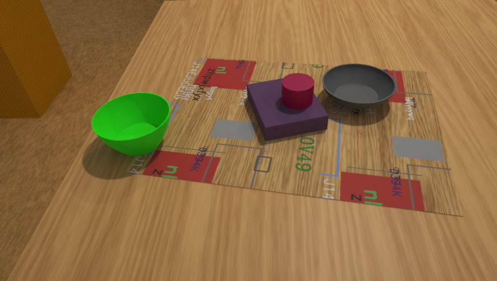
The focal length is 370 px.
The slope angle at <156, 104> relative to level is 70°.
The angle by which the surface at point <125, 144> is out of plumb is 17°.
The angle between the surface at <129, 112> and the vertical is 26°.
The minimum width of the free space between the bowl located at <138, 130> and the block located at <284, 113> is 103 mm.
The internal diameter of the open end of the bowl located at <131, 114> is 85 mm.
